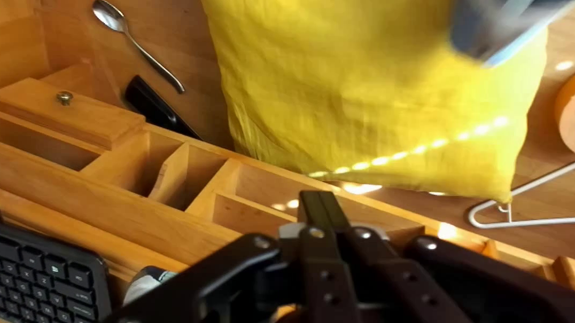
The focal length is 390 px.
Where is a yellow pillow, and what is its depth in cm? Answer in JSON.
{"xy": [362, 105], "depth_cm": 48.7}
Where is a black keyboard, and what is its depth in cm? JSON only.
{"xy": [20, 276], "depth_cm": 35.3}
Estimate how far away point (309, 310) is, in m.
0.09
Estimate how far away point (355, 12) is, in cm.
43.5
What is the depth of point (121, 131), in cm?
53.3
